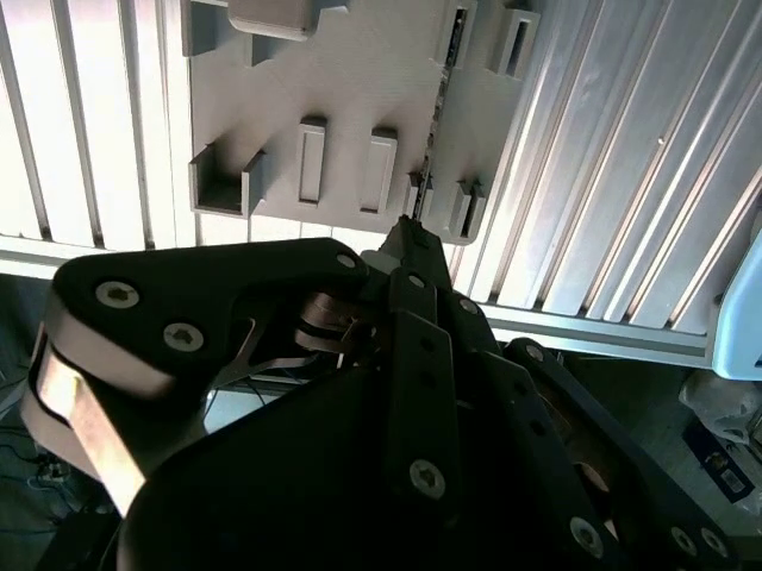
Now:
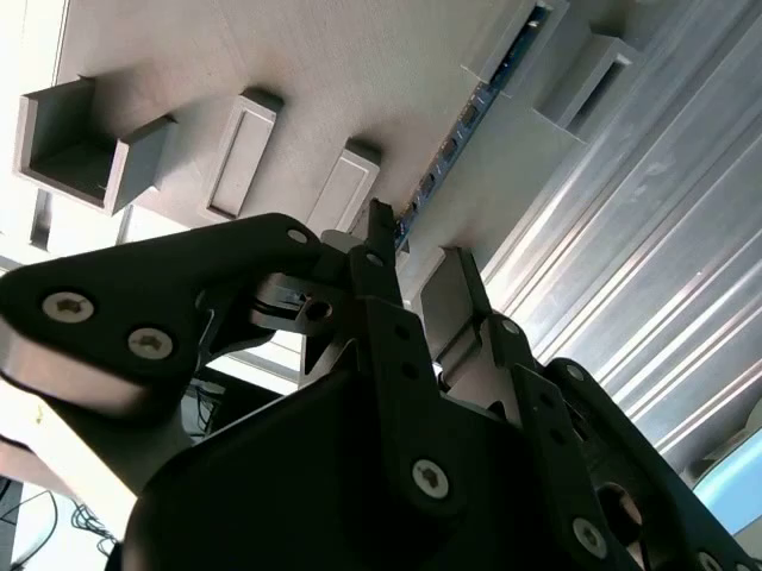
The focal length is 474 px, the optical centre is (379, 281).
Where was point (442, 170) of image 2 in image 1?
[435, 128]
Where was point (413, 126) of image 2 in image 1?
[411, 107]
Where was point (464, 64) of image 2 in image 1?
[431, 57]
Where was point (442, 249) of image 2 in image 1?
[456, 182]
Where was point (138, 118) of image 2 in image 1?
[244, 159]
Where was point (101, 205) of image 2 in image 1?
[241, 214]
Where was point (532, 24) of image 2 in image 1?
[459, 21]
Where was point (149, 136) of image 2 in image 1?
[254, 166]
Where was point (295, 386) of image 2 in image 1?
hidden
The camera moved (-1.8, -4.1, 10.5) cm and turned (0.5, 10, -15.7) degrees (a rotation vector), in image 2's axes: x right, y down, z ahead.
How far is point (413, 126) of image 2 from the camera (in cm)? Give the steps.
Match in image 1: (411, 107)
Lens distortion: small
With the camera's turn undone = (411, 107) rotated by (-0.5, -10, 15.7) degrees = (374, 116)
Disparity in x = 374 - 413 = -39 px
Pixels from centre = 374 - 379 = -5 px
Depth = (focal length * move right - pixels from centre * move ahead) / disparity = (474 * (-1.8) - (-5) * 10.5) / (-39) = (-853.2 - (-52.5)) / (-39) = -800.7 / (-39) = 20.5 cm
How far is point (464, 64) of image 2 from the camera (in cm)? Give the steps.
Match in image 1: (431, 57)
Lens distortion: small
With the camera's turn undone = (431, 57) rotated by (-0.5, -10, 15.7) degrees = (406, 76)
Disparity in x = 406 - 464 = -58 px
Pixels from centre = 406 - 379 = 27 px
Depth = (focal length * move right - pixels from centre * move ahead) / disparity = (474 * (-1.8) - 27 * 10.5) / (-58) = (-853.2 - 283.5) / (-58) = -1136.7 / (-58) = 19.6 cm
